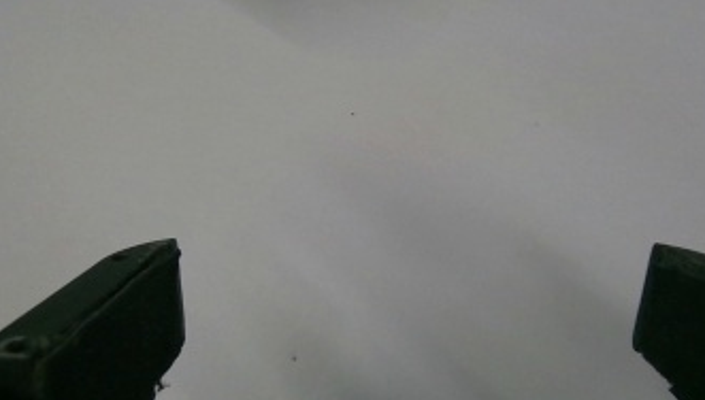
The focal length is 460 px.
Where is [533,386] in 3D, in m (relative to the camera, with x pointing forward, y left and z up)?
(0.129, -0.052, -0.053)

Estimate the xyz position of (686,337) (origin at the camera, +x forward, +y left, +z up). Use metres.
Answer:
(0.076, -0.057, -0.023)

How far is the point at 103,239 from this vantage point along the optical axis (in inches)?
7.10

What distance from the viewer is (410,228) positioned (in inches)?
6.57

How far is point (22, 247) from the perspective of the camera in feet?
0.597

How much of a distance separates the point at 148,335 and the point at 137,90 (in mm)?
193

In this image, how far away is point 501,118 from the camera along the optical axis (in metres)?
0.196

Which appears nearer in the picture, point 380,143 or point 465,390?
point 465,390

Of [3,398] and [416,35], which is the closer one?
[3,398]

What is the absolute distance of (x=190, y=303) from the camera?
159 mm

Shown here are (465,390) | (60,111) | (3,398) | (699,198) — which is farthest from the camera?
(60,111)

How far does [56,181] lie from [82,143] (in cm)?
2.3

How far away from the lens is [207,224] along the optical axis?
0.587 ft

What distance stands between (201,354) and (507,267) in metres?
0.104

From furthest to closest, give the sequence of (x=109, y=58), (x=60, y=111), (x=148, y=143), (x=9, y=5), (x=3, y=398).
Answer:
(x=9, y=5) > (x=109, y=58) > (x=60, y=111) > (x=148, y=143) > (x=3, y=398)

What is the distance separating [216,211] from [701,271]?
0.155 m

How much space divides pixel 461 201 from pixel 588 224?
4.5 cm

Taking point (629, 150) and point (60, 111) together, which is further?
point (60, 111)

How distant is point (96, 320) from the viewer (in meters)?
0.063

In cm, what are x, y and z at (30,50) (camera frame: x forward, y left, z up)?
(27.0, 18.4, 8.6)

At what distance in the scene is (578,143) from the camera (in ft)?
0.597

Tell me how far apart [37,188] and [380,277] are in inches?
6.13

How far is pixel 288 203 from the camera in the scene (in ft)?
0.592
